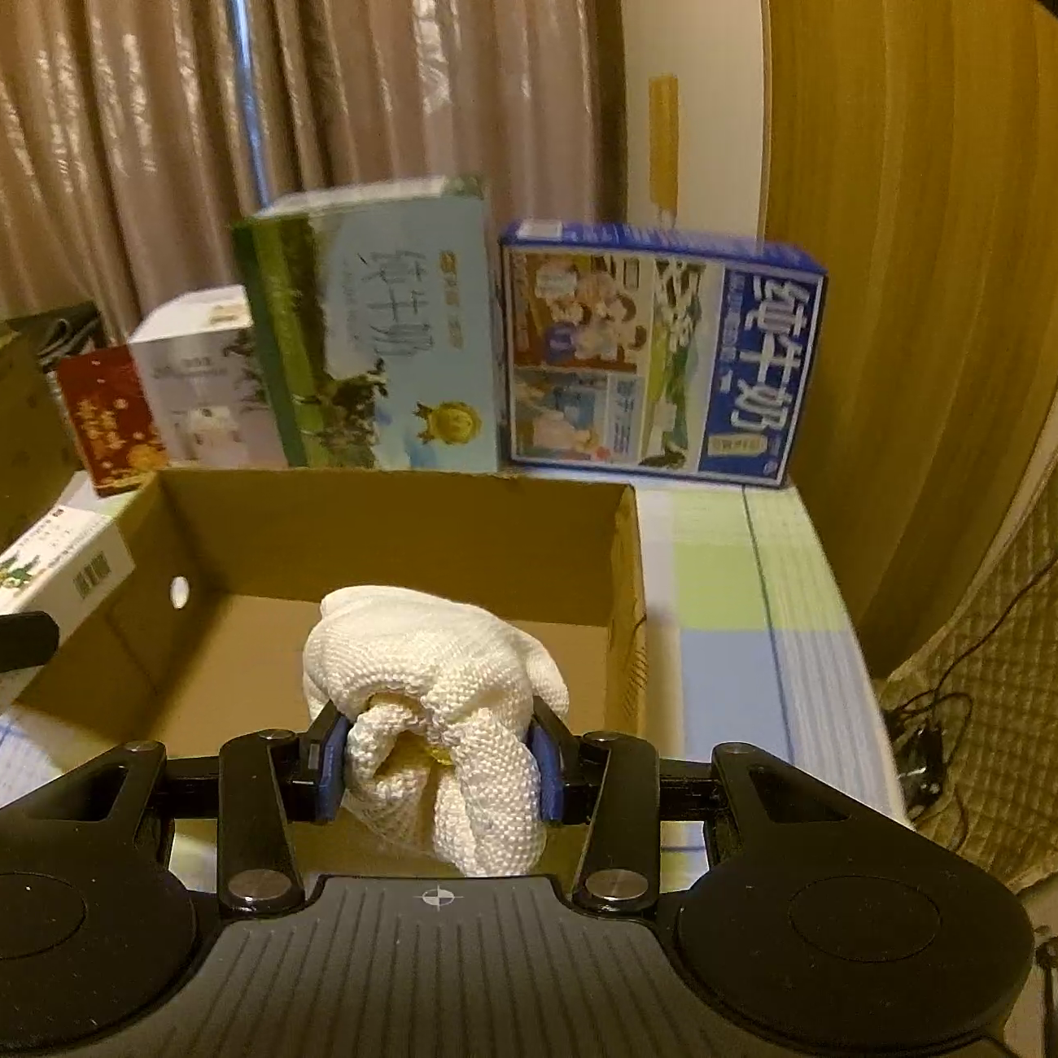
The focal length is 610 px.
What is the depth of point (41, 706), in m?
0.299
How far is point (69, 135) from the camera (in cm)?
105.0
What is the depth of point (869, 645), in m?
0.810
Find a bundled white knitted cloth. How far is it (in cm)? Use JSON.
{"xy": [431, 692], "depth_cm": 11.6}
